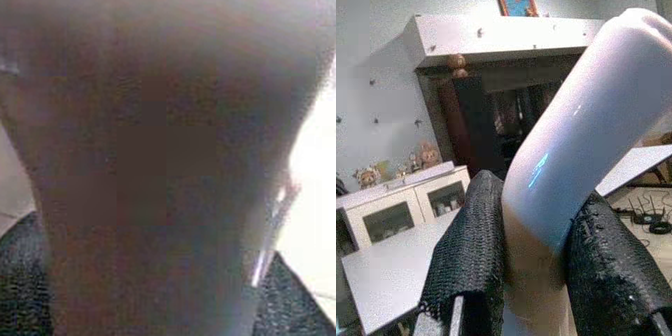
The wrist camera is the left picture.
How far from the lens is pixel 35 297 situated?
66mm

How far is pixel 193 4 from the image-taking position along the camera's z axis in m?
0.057

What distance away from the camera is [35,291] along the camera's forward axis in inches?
2.61

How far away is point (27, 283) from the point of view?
0.067m
